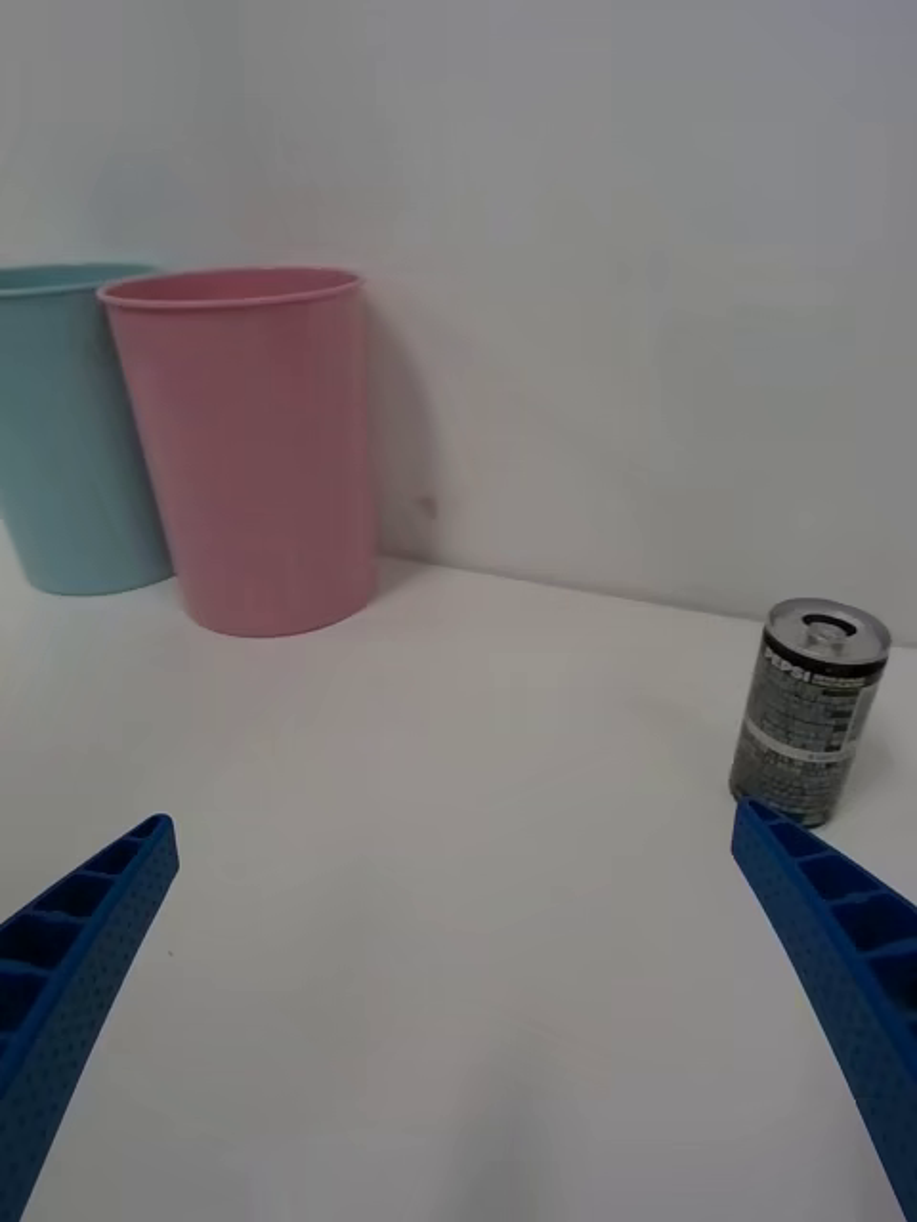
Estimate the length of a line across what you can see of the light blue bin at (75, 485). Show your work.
Real span: about 25.7 cm
Edge pixels: (64, 267), (90, 592)
Span in the image = sqrt((90 - 64)^2 + (592 - 267)^2) = 326 px
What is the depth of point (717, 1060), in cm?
26.8
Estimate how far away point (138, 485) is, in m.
0.56
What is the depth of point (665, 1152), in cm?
24.3
